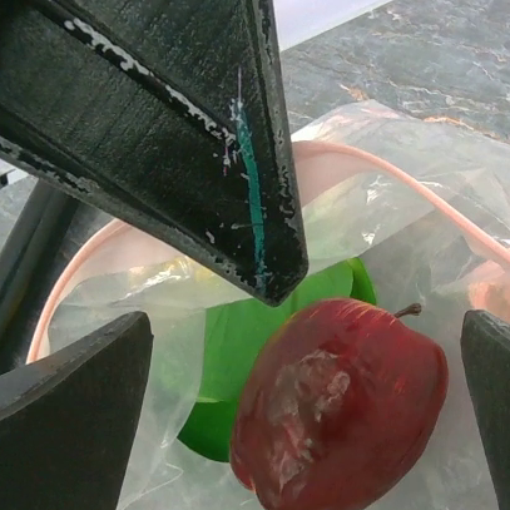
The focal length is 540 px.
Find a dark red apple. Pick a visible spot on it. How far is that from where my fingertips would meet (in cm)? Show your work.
Where the fingertips would meet: pixel (306, 321), depth ≈ 15.0 cm
Dark red apple: pixel (341, 409), depth ≈ 17.8 cm
Ahead = object depth − fingertip depth = 17.8 − 15.0 = 2.8 cm
Right of the fingertips ≈ 1.1 cm
Down from the fingertips ≈ 3.2 cm
Distance = √(ahead² + right² + down²) = √(2.8² + 1.1² + 3.2²) = 4.4 cm
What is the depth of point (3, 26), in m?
0.083
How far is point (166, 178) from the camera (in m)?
0.101
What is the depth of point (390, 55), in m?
0.509
